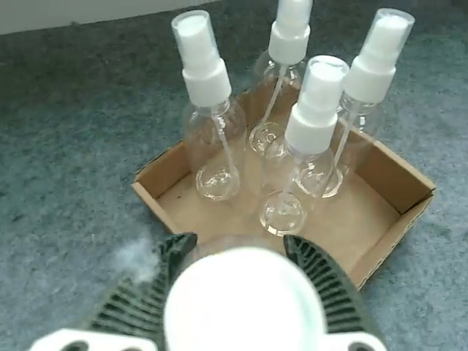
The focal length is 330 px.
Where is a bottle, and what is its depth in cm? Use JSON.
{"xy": [215, 124], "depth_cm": 19.2}
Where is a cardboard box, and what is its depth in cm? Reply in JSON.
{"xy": [360, 224], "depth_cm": 25.8}
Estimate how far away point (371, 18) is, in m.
0.371
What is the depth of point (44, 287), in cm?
23.4
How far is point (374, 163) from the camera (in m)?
0.256
